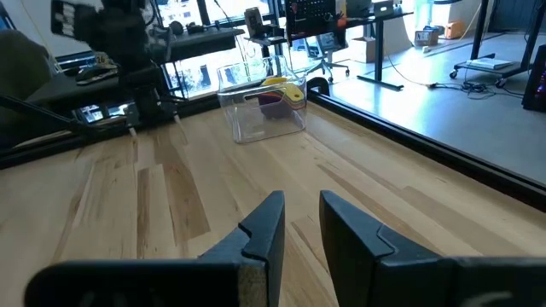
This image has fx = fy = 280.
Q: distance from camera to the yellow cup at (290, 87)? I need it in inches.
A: Maybe 20.7 inches.
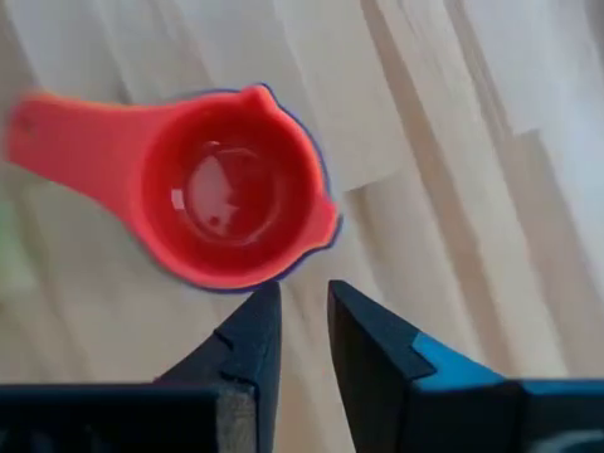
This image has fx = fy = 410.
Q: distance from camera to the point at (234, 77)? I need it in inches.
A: Maybe 8.7 inches.
